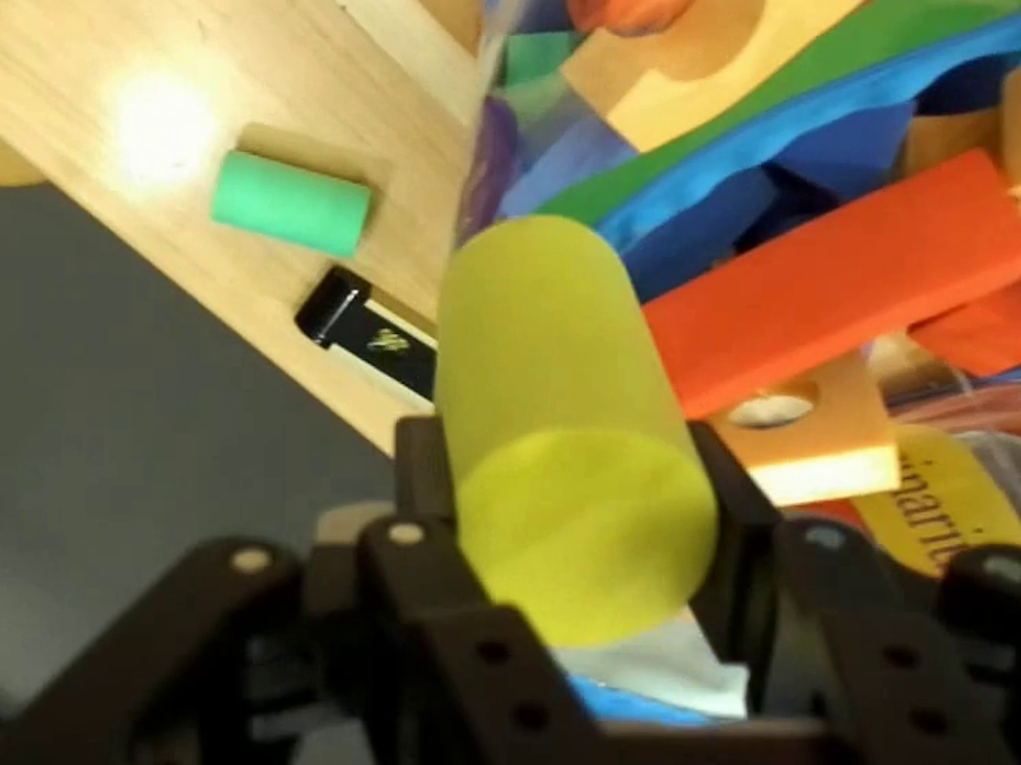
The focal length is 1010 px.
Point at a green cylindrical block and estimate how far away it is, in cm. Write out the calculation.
Pixel: (303, 207)
Edges: (219, 182), (363, 225)
Size in pixels = √((363 − 219)² + (225 − 182)²) = 150 px
Physical size ≈ 7.3 cm
Depth = focal length × physical size / size in pixels = 1010 × 7.3 / 150 = 49.2 cm
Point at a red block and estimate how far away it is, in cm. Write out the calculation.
Pixel: (911, 252)
Edges: (815, 221), (867, 340)
Size in pixels = √((867 − 815)² + (340 − 221)²) = 130 px
Physical size ≈ 4.2 cm
Depth = focal length × physical size / size in pixels = 1010 × 4.2 / 130 = 32.6 cm
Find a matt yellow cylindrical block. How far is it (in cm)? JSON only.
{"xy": [586, 507], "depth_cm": 13.8}
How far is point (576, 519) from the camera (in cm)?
13.8
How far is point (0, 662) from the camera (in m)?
2.26
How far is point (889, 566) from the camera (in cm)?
12.3
